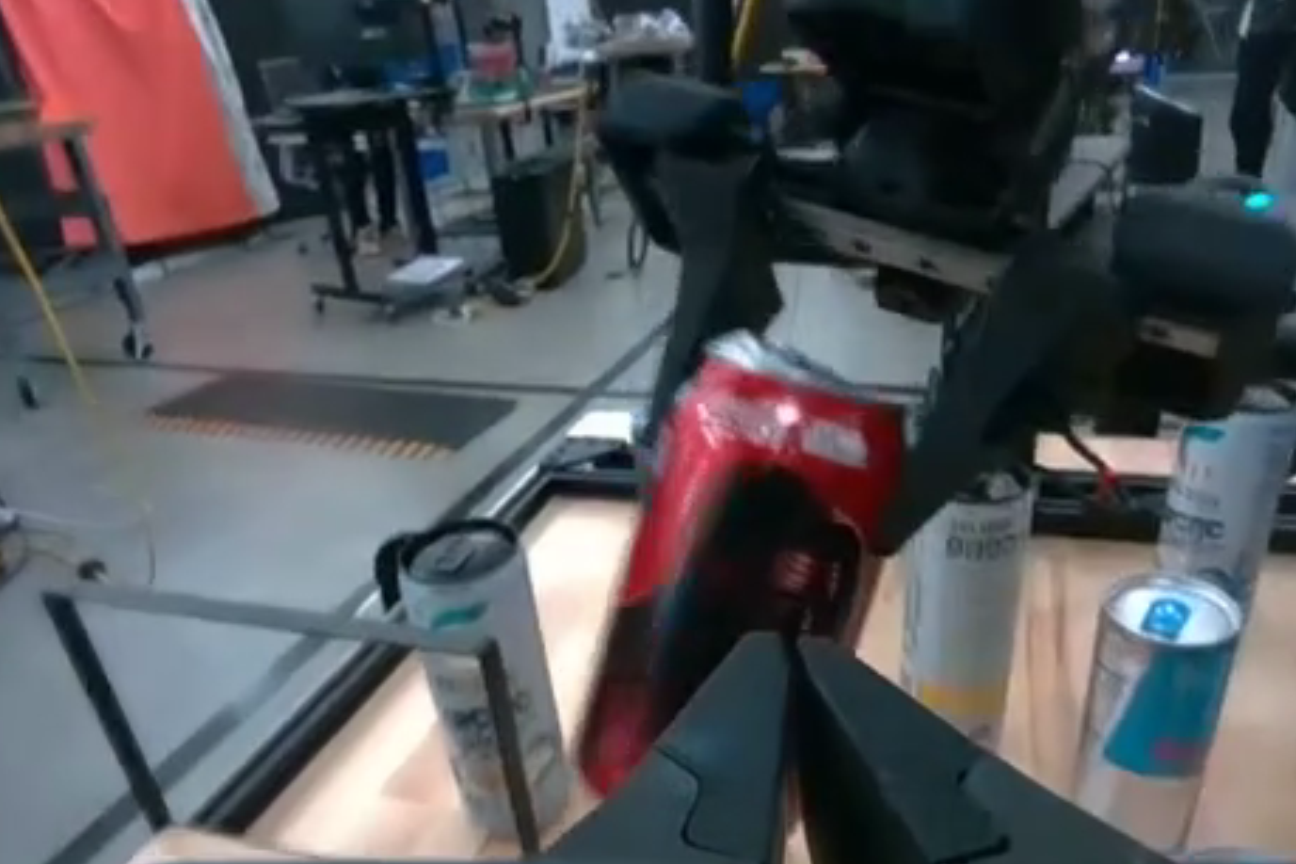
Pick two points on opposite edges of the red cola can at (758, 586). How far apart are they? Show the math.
True size ≈ 5.9 cm
Opposite edges: (631, 553), (863, 614)
Size in the image = √((863 − 631)² + (614 − 553)²) = 240 px
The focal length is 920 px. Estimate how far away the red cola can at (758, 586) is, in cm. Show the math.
Distance = focal length × true size / size in the image = 920 × 5.9 / 240 = 22.6 cm
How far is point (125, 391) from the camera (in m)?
3.671
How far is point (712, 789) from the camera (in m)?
0.067
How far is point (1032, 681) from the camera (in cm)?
53.9
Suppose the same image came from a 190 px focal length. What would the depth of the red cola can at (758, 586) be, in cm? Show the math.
Distance = focal length × true size / size in the image = 190 × 5.9 / 240 = 4.7 cm
